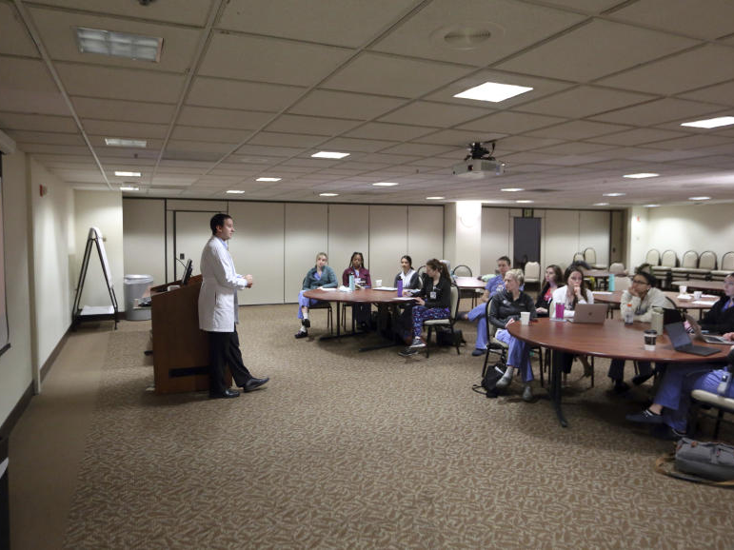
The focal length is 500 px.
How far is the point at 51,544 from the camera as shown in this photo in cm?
247

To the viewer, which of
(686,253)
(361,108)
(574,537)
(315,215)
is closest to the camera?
(574,537)

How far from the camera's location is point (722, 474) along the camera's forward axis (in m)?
3.24

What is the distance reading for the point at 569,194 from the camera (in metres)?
10.3

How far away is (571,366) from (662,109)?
10.4 feet

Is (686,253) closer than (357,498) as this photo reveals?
No

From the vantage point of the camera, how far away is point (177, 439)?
3813 millimetres

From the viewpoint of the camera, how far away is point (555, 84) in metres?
2.89

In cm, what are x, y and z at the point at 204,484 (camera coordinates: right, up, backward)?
(-103, -133, -312)

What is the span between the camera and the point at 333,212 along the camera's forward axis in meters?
12.1

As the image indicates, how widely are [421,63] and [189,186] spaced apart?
6.86 meters

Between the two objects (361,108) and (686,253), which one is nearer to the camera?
(361,108)

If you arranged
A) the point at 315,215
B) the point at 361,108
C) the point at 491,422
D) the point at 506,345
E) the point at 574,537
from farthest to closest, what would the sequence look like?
the point at 315,215 > the point at 506,345 > the point at 491,422 > the point at 361,108 > the point at 574,537

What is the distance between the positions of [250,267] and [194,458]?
8.08m

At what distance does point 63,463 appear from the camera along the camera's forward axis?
3.37 metres

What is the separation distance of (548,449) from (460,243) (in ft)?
30.4

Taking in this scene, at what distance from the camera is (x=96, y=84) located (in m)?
2.72

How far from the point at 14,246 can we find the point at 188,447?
2.37m

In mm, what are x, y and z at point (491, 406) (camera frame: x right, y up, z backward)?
(1153, -1225, -4705)

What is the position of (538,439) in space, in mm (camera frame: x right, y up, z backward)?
(1332, -1282, -3971)

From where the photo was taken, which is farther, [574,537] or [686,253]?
[686,253]

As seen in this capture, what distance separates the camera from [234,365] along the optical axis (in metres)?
4.94

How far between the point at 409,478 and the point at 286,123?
269 centimetres
